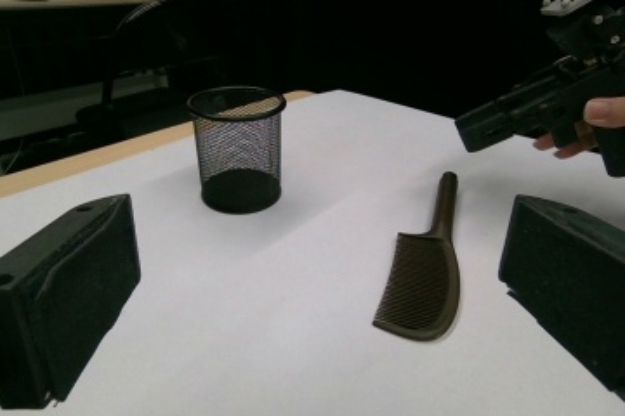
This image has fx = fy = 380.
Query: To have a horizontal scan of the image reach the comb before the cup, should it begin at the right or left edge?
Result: Right.
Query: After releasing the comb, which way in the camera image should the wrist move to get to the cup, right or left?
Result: Left.
